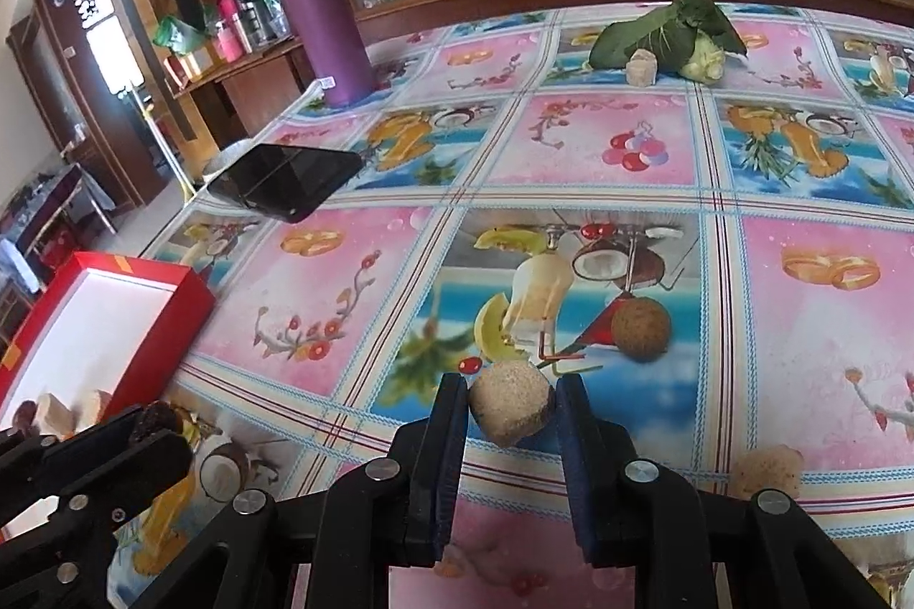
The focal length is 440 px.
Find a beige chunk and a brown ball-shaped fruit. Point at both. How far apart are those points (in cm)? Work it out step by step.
Beige chunk: pixel (507, 394), depth ≈ 11.8 cm
Brown ball-shaped fruit: pixel (643, 329), depth ≈ 14.4 cm
Offset across the image ≈ 4.8 cm
Depth offset = 14.4 - 11.8 = 2.6 cm
Distance = √(offset across the image² + depth offset²) = √(4.8² + 2.6²) = 5.5 cm
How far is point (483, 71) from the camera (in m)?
0.416
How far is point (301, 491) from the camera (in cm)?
14.3
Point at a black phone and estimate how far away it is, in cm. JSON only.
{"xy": [272, 180], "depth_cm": 31.8}
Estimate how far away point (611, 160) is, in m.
0.252
